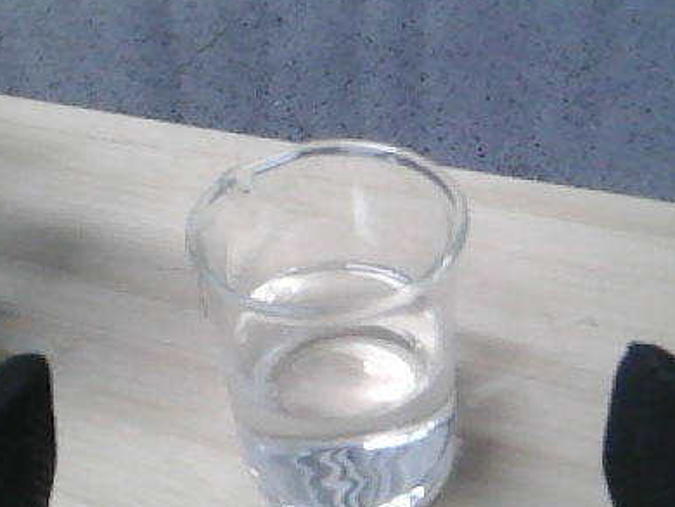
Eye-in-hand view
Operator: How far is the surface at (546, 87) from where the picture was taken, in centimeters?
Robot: 33.3
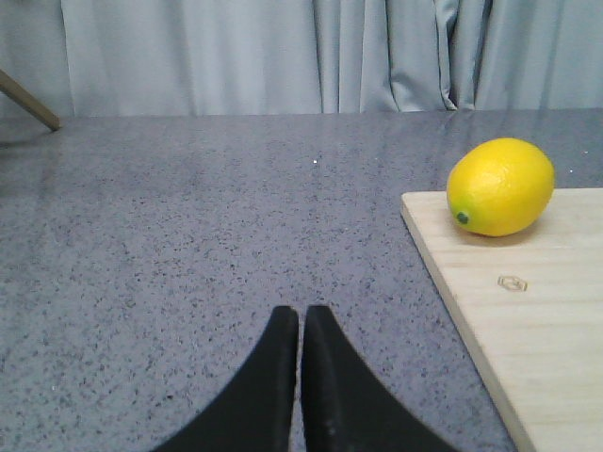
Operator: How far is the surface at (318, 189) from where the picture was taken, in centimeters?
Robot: 46.8
